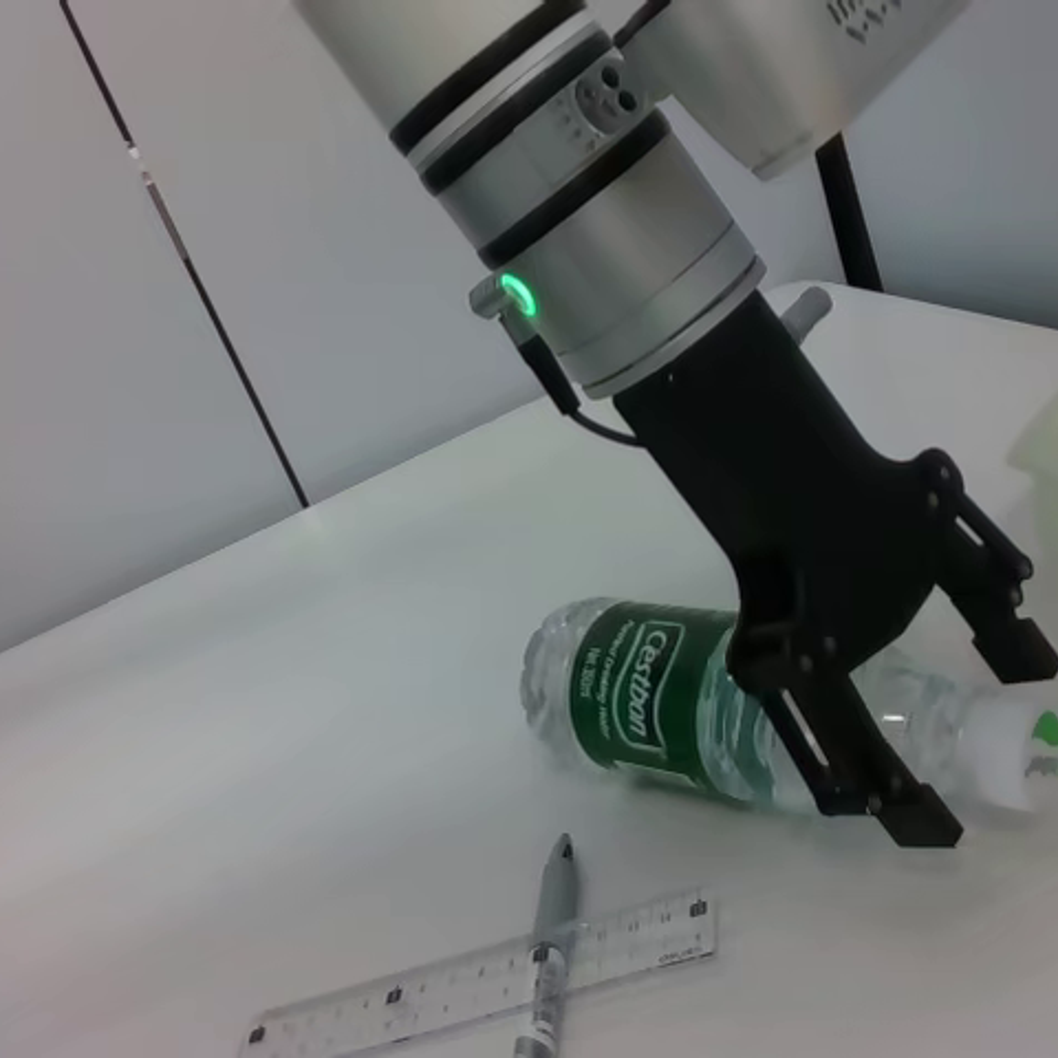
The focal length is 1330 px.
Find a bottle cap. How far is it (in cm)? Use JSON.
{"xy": [1012, 737], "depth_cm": 35.8}
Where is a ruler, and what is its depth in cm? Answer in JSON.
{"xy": [479, 986], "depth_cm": 40.1}
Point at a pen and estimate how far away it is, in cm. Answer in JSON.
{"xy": [554, 953], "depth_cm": 39.1}
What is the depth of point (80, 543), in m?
0.799
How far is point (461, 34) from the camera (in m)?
0.291
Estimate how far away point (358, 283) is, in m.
0.809
